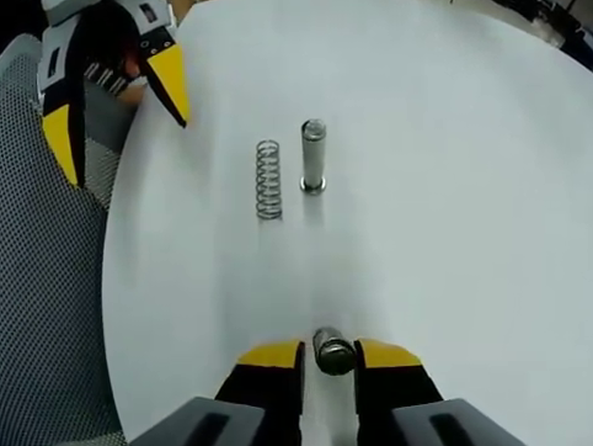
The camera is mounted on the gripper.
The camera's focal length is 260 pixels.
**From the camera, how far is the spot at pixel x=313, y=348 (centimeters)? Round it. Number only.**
13

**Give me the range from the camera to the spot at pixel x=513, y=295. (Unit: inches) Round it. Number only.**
5

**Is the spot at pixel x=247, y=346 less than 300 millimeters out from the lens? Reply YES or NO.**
YES.

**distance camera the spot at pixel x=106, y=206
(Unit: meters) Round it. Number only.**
0.19

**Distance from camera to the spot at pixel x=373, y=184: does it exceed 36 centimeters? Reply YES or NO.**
NO.

